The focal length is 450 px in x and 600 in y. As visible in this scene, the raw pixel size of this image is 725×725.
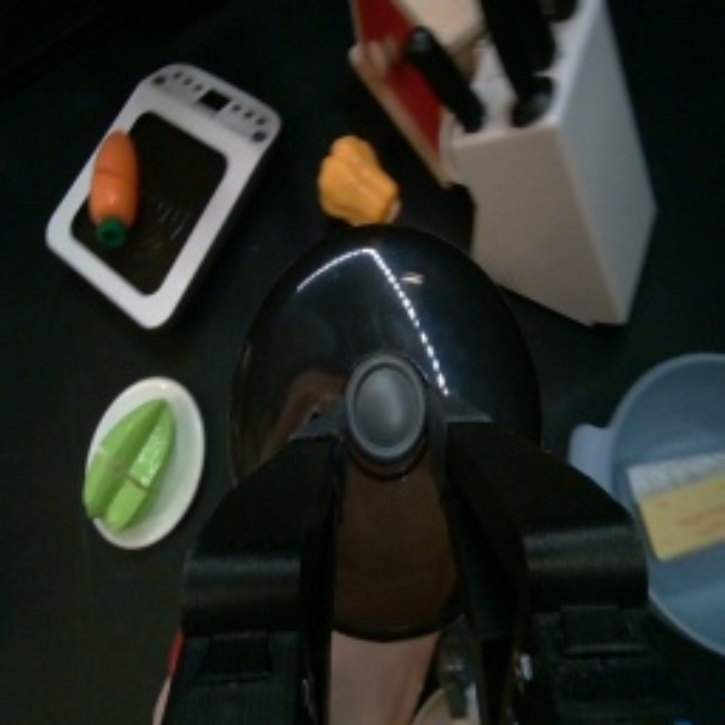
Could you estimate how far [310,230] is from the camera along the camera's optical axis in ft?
1.37

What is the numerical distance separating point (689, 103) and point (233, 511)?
0.49 m

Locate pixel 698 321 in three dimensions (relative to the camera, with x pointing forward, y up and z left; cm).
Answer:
(33.6, 2.4, -25.7)

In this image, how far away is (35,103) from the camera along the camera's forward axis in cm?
53.7

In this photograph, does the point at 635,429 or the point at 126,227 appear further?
the point at 126,227

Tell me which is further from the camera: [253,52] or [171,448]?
[253,52]

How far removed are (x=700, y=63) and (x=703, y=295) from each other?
19.0cm

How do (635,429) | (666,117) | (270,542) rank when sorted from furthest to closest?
1. (666,117)
2. (635,429)
3. (270,542)

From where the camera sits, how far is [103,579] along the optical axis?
1.131 feet

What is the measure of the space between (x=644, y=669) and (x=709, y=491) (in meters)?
0.26

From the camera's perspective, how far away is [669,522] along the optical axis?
0.27m

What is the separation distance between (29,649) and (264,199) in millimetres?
342

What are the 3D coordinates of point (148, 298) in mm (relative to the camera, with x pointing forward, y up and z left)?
(385, 42, 185)

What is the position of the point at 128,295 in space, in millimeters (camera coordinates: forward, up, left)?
(392, 45, 207)

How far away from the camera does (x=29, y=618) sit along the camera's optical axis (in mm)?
344

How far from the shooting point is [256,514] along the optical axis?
8.3 cm

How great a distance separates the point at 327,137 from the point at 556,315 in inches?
10.10

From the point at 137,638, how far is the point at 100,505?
0.08 meters

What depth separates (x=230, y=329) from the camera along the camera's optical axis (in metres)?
0.40

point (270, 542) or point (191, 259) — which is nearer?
point (270, 542)

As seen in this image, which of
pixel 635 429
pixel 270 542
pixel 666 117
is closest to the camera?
pixel 270 542

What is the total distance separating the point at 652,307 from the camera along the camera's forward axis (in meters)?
0.34

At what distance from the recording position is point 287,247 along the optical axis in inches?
16.37
